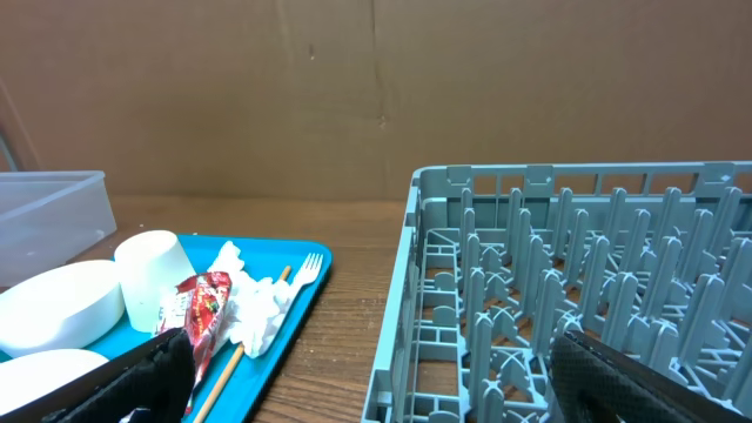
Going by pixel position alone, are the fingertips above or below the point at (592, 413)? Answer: above
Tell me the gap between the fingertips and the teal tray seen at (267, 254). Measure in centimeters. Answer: approximately 43.3 cm
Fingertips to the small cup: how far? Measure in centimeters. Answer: approximately 34.4 cm
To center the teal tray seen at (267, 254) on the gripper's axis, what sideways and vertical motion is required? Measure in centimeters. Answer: left 14.2 cm and down 19.1 cm
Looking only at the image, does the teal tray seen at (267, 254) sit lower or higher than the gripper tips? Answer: higher
